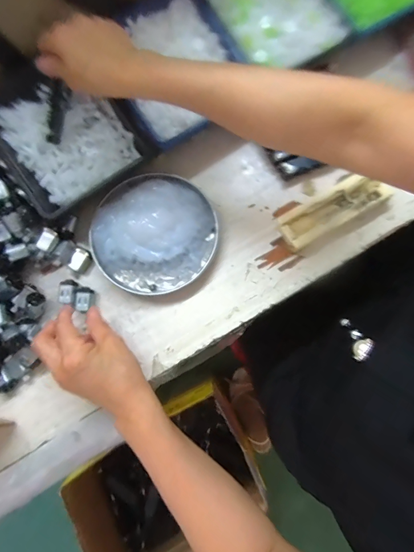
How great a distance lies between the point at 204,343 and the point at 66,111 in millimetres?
317

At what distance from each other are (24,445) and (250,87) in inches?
16.31

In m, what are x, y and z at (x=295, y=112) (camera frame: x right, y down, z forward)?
(0.072, -0.134, 0.268)

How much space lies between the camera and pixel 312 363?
1.545 feet

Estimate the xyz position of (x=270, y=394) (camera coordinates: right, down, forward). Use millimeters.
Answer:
(89, 166, 486)

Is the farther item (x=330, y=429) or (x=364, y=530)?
(x=330, y=429)

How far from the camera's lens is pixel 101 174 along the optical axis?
39.5cm

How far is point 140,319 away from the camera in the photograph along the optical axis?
1.310 feet

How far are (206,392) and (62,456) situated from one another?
337 millimetres

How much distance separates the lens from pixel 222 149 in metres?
0.44

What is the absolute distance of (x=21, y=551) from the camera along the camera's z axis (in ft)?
3.56

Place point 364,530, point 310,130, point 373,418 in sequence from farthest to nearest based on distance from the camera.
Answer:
1. point 373,418
2. point 364,530
3. point 310,130

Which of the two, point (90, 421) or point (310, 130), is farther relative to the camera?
point (90, 421)

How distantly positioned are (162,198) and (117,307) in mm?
137

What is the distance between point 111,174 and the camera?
1.301 ft

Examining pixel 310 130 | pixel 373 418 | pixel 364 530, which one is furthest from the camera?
pixel 373 418

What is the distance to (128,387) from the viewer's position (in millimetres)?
320

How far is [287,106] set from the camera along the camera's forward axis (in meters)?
0.27

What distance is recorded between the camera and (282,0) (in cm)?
41.2

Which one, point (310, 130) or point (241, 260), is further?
point (241, 260)

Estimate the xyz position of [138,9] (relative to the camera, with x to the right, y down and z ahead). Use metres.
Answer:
(-0.082, -0.319, 0.394)

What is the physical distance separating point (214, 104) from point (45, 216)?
0.705 ft

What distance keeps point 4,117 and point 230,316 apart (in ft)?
1.11
